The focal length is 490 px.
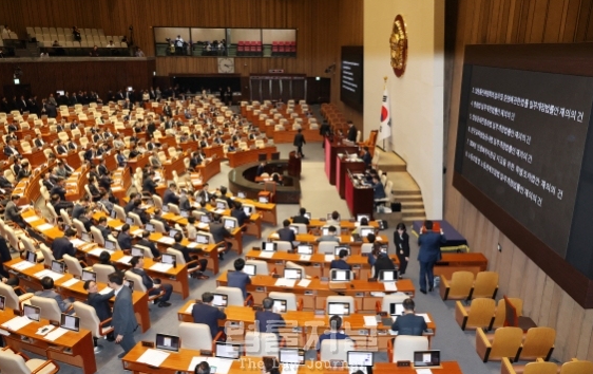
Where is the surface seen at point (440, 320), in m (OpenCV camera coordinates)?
(2.73, 2.53, 9.23)

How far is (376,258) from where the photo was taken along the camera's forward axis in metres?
10.1

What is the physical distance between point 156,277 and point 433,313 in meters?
5.64

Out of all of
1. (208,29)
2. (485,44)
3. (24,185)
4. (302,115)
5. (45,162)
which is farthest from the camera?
(208,29)

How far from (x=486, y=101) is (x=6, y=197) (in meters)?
13.2

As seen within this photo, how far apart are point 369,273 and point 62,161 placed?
12445 mm

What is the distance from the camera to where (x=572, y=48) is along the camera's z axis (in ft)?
22.4

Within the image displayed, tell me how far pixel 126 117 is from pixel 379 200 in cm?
1632

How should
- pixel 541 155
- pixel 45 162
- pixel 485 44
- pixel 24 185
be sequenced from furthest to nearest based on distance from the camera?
1. pixel 45 162
2. pixel 24 185
3. pixel 485 44
4. pixel 541 155

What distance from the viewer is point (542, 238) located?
7610 millimetres

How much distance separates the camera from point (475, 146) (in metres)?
10.4

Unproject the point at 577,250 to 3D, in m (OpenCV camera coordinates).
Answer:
(3.85, 0.87, 6.66)

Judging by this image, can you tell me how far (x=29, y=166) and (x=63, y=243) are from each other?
25.7ft

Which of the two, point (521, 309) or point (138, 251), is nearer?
point (521, 309)

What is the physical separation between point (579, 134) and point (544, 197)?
1.31 metres

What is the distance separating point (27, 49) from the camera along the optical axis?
26.7 meters

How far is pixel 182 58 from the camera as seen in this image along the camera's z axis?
34636 millimetres

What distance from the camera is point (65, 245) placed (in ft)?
33.7

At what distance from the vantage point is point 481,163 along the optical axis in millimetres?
10056

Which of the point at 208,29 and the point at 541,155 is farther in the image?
the point at 208,29

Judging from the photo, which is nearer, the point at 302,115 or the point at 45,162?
the point at 45,162

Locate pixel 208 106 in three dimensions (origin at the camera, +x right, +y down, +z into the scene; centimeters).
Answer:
(-546, -500, 3051)

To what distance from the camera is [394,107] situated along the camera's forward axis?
18583 mm
